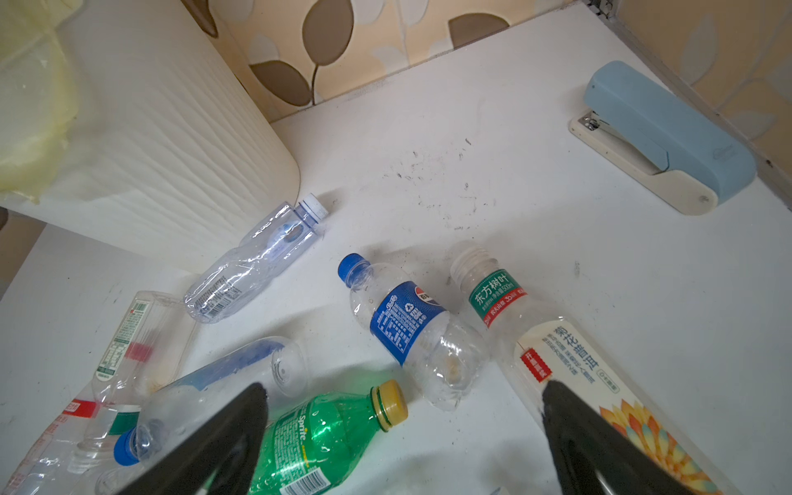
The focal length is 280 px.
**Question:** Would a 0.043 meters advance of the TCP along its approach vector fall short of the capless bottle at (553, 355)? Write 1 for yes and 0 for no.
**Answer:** 1

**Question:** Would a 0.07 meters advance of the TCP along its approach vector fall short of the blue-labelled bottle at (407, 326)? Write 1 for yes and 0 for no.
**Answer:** 1

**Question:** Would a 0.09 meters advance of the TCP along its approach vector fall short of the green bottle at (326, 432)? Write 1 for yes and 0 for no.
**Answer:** 0

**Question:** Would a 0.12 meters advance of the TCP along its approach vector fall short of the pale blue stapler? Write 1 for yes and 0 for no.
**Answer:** 1

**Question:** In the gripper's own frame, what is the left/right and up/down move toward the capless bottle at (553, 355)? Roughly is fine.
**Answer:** 0.10 meters right; 0.05 meters down.

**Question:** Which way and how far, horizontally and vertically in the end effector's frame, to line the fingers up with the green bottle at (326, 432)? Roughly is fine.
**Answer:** 0.06 meters left; 0.12 meters down.

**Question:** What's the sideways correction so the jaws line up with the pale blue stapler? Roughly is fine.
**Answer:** 0.22 meters right.

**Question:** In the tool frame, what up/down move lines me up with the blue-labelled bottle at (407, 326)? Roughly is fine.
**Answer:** 0.06 meters down.

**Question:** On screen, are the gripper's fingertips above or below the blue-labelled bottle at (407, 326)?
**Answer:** Below.

